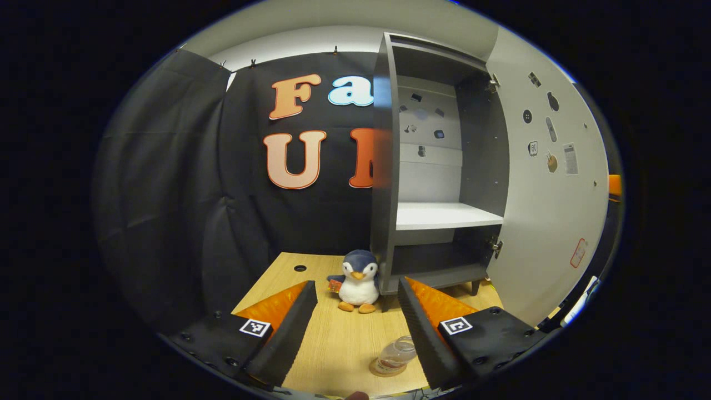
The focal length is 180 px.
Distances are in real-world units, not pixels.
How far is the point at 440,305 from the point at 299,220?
2.726 ft

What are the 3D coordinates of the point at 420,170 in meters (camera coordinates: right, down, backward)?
(0.255, -0.138, -0.635)

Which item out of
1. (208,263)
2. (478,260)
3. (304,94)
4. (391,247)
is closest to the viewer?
(391,247)

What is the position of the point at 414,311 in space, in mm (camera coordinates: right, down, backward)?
(40, 82, -91)

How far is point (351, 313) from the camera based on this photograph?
17.88 inches

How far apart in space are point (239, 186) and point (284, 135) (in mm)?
383

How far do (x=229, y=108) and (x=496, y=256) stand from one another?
1.419 metres

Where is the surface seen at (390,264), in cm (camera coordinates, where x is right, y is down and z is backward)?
(8.6, 16.9, -39.2)

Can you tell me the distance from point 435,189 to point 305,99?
2.623 ft

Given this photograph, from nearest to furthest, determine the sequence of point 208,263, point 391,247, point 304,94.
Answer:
point 391,247 < point 208,263 < point 304,94

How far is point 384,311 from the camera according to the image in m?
0.459

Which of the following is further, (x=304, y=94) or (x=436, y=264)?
(x=304, y=94)

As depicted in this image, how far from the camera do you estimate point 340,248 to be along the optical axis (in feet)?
2.912

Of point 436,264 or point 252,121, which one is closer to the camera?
point 436,264

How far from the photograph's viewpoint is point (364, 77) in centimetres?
73.6

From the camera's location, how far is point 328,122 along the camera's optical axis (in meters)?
0.772

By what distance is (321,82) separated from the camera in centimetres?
73.9

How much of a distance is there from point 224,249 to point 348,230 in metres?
0.674

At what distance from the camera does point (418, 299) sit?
10.6 cm

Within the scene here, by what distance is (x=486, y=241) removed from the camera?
1.486 feet

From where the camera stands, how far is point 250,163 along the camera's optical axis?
81.1 centimetres

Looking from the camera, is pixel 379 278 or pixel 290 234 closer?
pixel 379 278

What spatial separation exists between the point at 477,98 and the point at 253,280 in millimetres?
1493
